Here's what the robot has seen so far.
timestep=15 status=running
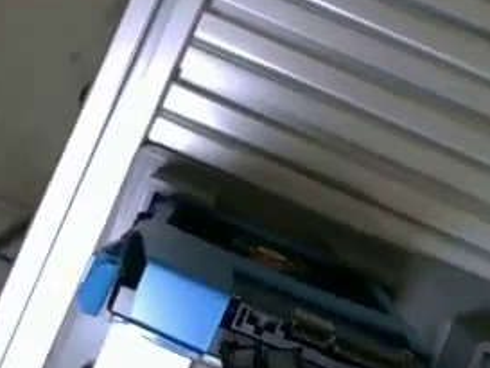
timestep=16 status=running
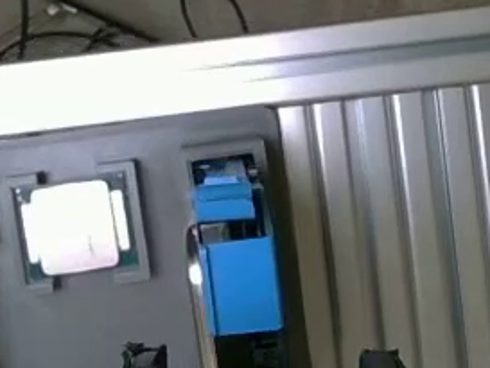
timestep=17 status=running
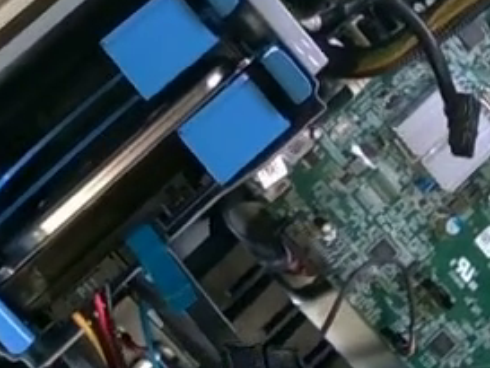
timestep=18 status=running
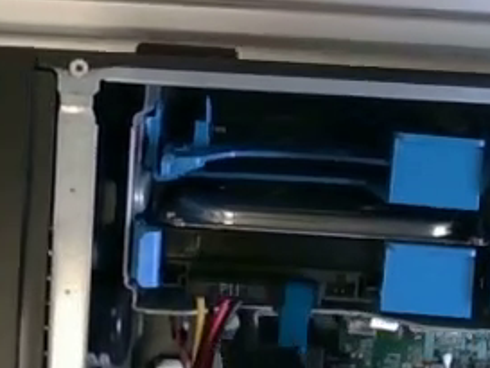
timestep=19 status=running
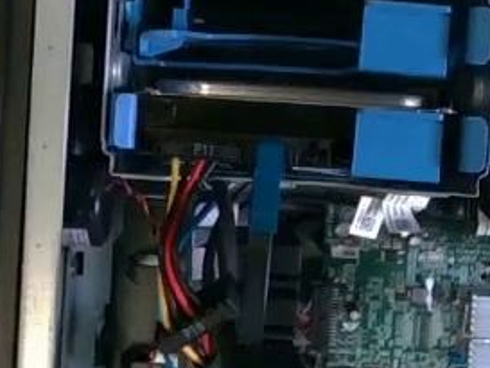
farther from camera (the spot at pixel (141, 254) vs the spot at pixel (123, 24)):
spot at pixel (141, 254)
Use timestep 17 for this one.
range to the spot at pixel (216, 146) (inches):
7.9
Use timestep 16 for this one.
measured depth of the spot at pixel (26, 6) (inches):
31.7
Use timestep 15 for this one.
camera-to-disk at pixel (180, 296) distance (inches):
8.2
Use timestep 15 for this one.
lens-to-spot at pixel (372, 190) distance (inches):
14.4
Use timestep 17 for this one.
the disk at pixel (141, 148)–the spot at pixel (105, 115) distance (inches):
1.0
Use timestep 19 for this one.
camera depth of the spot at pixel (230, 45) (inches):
9.4
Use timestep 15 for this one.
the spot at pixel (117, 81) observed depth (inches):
14.2
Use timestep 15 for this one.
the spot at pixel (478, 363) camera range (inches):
13.0
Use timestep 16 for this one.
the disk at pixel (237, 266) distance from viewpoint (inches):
7.8
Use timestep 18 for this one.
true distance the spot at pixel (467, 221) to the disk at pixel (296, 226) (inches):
2.1
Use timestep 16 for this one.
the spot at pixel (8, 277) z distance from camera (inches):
13.9
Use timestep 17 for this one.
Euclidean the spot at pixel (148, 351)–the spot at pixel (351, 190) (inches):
5.8
